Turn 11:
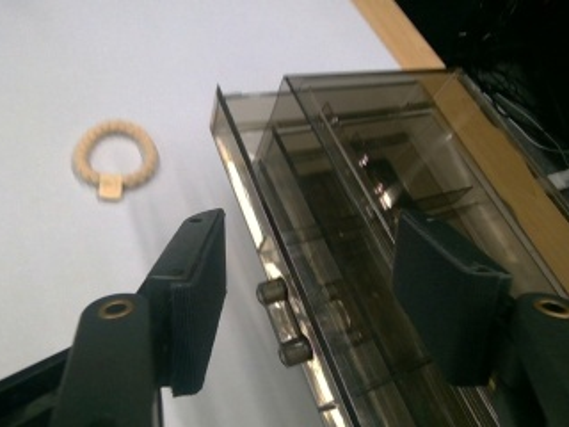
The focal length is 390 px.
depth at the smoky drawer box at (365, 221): 17 cm
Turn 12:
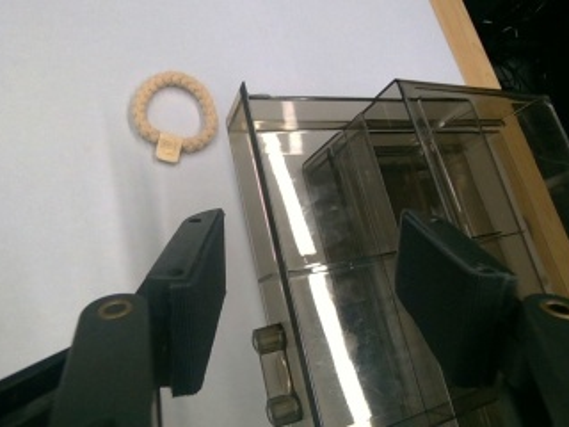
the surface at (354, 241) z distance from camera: 23 cm
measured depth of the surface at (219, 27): 29 cm
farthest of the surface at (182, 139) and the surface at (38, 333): The surface at (182, 139)
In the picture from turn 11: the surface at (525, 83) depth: 182 cm
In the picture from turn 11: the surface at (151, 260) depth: 24 cm
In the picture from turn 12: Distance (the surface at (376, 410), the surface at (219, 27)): 28 cm
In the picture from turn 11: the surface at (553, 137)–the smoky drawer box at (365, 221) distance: 188 cm
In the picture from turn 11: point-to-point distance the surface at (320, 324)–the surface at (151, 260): 13 cm
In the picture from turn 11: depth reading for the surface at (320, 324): 14 cm
